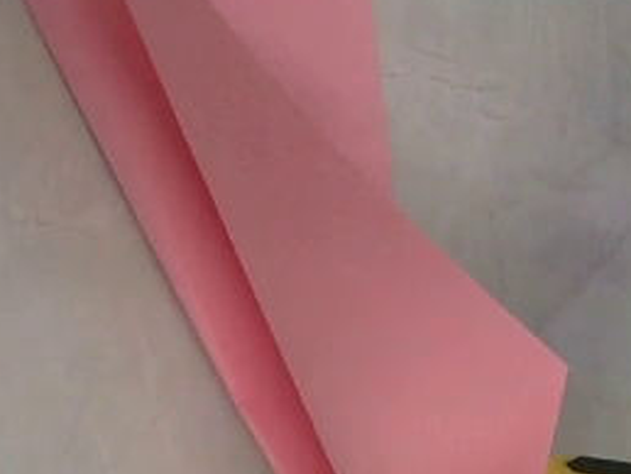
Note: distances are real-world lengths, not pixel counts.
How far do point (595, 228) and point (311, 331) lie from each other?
0.501ft

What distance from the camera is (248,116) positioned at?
133mm

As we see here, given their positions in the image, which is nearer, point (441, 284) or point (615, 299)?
point (441, 284)

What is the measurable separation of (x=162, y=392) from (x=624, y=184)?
0.559 feet

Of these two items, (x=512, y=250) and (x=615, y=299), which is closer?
(x=512, y=250)

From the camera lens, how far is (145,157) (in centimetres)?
15.7

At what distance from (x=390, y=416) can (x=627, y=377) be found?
0.17 metres

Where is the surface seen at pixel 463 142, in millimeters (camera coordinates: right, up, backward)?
(34, 21, -224)

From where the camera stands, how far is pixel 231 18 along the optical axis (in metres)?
0.17

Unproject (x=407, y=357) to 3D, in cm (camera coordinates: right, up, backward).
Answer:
(1.4, -1.9, -14.7)

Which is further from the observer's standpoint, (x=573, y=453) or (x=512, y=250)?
(x=573, y=453)

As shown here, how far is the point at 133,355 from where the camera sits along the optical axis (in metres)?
0.16

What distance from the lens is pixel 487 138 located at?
0.23 m

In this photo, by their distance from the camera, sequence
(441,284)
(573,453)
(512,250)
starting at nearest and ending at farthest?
(441,284) → (512,250) → (573,453)

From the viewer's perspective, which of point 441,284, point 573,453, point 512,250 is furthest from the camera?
point 573,453

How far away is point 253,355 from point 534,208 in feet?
0.34

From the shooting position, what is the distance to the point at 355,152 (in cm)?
19.7

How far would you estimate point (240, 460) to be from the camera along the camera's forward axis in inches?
7.26

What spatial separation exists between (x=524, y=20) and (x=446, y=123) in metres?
0.04

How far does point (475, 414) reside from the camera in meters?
0.15

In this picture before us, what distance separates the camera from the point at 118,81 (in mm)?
152

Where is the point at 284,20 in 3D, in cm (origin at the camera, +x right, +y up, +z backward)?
(-0.6, 3.9, -17.9)
